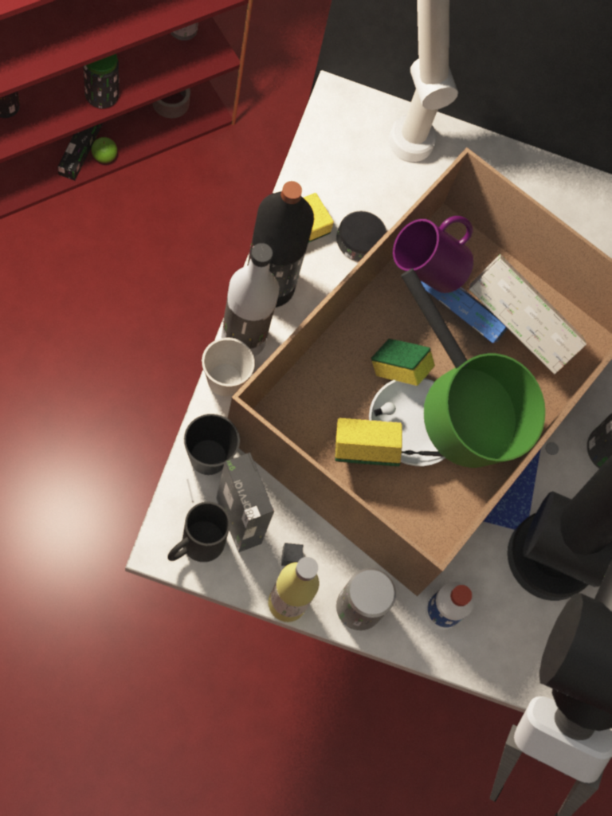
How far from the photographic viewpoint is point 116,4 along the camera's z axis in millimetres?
2695

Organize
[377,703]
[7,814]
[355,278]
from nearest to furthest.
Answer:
[355,278], [7,814], [377,703]

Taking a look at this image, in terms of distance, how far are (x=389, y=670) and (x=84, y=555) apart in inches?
28.57

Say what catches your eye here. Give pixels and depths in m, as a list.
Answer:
- pot (478, 399): 2.014 m
- cup (227, 366): 2.032 m

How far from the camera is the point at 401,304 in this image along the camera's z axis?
2.117 m

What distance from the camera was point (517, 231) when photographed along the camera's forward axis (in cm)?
211.6

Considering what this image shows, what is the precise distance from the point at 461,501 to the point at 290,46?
1749 millimetres

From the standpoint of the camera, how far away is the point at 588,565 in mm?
1836

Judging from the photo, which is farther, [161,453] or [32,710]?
[161,453]

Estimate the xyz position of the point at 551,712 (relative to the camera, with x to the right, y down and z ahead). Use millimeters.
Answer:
(282, 351, 1425)

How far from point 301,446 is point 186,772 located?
970 mm

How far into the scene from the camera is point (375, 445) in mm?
1912

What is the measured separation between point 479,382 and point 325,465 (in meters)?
0.287

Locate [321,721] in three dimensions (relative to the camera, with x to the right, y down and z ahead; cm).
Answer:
(3.4, 68.2, 269.2)

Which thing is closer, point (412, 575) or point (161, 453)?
point (412, 575)

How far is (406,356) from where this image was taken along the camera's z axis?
6.572 feet

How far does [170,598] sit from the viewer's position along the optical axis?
274.3 centimetres

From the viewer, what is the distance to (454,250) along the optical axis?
194.4 cm
